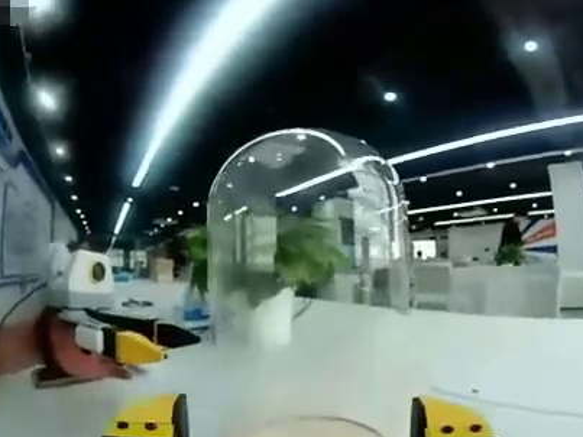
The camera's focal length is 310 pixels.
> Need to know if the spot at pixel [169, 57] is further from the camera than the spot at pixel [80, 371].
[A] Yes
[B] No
A
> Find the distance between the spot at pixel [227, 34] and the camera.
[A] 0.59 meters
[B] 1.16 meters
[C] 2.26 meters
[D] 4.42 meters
C
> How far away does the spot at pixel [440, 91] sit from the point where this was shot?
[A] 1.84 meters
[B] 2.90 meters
B
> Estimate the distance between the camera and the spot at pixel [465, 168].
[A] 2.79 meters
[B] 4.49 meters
B
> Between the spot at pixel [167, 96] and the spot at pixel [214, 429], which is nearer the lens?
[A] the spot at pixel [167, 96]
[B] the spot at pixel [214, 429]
B
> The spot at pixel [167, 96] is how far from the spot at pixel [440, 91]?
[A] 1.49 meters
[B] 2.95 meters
B
